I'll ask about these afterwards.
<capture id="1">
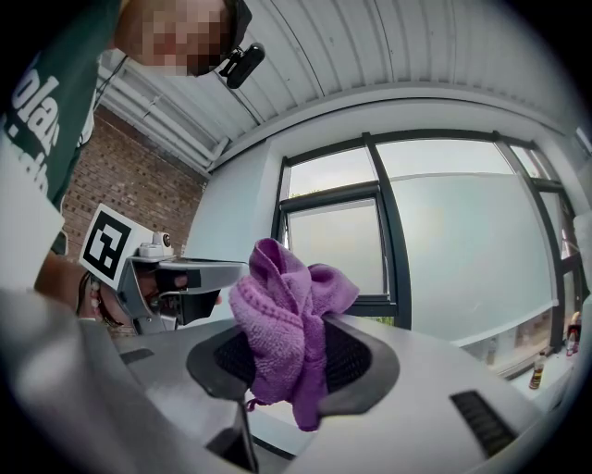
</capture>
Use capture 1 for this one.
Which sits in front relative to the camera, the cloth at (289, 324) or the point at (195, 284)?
Going with the cloth at (289, 324).
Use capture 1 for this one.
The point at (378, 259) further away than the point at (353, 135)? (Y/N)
N
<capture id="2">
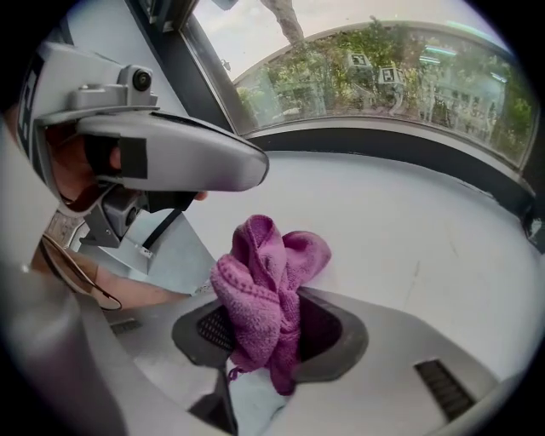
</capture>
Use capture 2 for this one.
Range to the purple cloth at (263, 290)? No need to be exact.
3 in or so.
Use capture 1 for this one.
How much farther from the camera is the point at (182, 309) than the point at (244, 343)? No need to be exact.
Roughly 2 in farther from the camera.
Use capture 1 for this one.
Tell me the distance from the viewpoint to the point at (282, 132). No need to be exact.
That's 48 in.
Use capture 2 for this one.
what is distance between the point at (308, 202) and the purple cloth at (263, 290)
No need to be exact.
5 in
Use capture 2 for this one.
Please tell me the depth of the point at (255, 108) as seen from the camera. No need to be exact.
Maybe 14 in.
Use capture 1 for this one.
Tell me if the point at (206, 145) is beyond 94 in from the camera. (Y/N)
N
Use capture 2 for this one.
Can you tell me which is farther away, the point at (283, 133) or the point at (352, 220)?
The point at (283, 133) is deeper.
